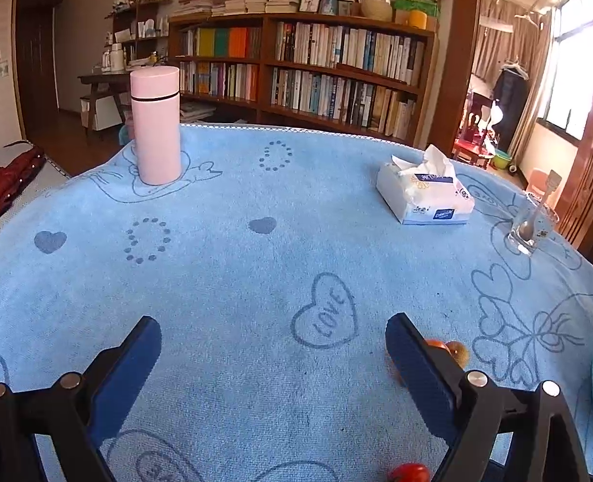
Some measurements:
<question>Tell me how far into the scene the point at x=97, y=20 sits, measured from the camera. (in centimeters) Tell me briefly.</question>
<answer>The z-distance from the camera to the point at x=97, y=20 is 202.4 cm.</answer>
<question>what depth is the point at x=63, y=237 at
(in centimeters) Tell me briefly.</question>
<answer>Along the camera's viewing axis, the point at x=63, y=237 is 22.2 cm out.</answer>
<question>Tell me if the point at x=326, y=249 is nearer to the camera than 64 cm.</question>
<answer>yep</answer>
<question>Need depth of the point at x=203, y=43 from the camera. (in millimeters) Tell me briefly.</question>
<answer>The point at x=203, y=43 sits 1494 mm from the camera.</answer>
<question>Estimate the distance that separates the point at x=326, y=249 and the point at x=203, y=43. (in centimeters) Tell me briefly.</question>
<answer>distance from the point at x=326, y=249 to the point at x=203, y=43 is roughly 182.1 cm</answer>
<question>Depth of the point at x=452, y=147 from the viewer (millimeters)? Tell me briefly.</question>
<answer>The point at x=452, y=147 sits 1271 mm from the camera.</answer>
